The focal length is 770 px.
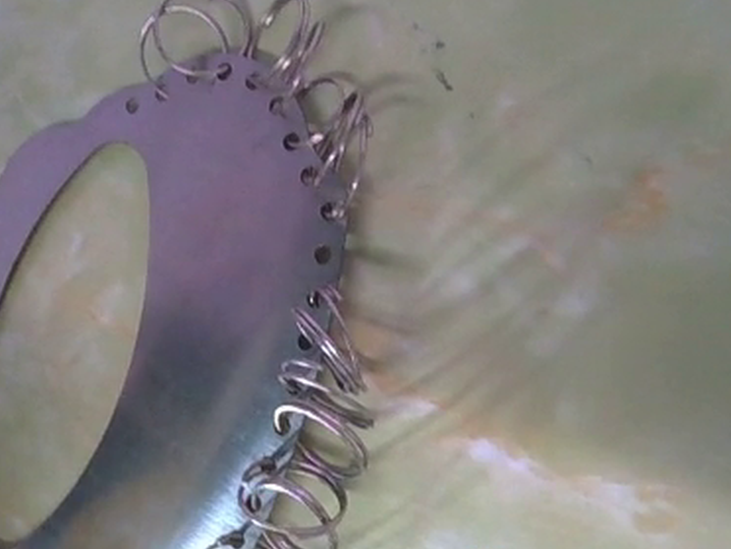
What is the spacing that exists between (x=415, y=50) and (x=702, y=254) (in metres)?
0.07

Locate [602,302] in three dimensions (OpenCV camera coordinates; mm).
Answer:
(46, 5, 150)

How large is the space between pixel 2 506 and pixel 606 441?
160mm

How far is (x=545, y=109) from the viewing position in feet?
0.52

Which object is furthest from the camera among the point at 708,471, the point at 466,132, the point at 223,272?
the point at 223,272

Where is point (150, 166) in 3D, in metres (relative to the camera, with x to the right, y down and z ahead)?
(-0.055, -0.028, 0.196)

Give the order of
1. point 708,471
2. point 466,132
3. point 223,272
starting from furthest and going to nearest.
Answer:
1. point 223,272
2. point 466,132
3. point 708,471

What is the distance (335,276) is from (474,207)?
0.04 meters

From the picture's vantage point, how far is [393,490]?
0.16 m

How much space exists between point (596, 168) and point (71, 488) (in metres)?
0.15

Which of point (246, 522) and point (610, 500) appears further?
point (246, 522)

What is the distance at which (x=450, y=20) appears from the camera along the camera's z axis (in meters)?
0.17

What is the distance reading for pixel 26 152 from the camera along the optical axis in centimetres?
21.3

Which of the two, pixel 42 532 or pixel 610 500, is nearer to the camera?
pixel 610 500

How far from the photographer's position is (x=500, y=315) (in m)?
0.16

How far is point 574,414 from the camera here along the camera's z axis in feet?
0.49

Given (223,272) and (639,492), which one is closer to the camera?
(639,492)

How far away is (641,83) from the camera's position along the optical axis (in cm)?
15.1

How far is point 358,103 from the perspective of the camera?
175 millimetres

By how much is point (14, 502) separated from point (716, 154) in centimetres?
19.2

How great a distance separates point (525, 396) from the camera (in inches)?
6.07

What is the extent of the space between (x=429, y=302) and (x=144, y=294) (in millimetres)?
76

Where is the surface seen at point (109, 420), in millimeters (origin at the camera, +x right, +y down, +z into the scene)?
(-66, 37, 194)
